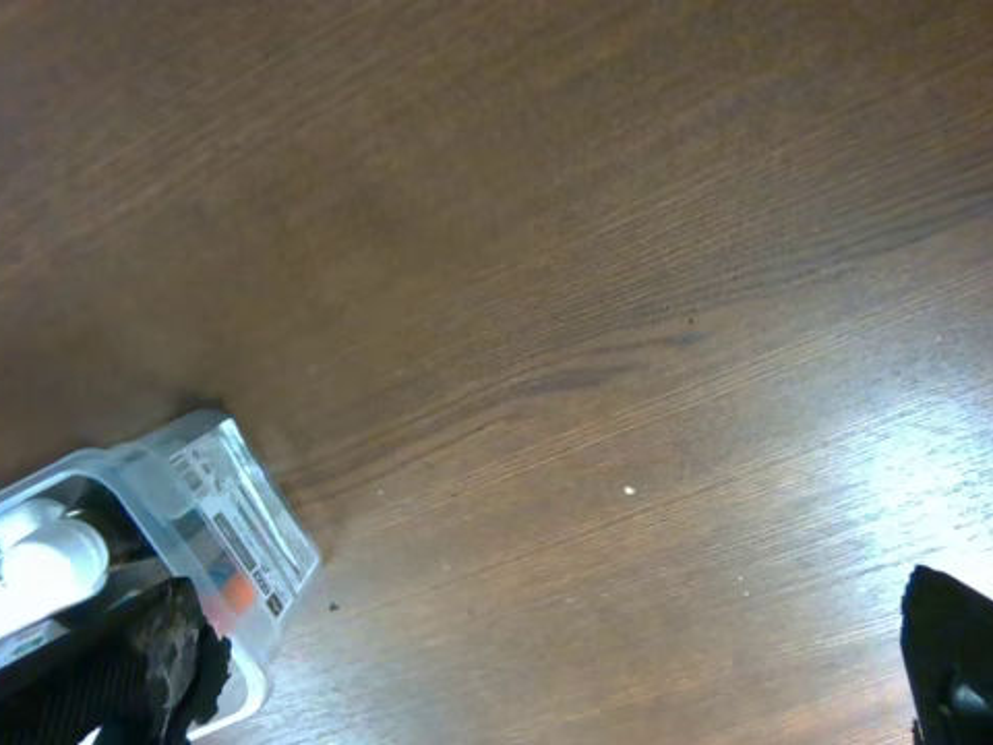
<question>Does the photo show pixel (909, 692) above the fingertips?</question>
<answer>No.</answer>
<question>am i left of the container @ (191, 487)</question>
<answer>No.</answer>
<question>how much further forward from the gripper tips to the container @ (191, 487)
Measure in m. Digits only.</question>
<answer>0.177</answer>
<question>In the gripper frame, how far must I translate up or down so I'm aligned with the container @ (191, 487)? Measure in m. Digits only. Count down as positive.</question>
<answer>0.100</answer>
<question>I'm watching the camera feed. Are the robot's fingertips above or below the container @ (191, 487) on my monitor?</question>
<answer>Below.</answer>
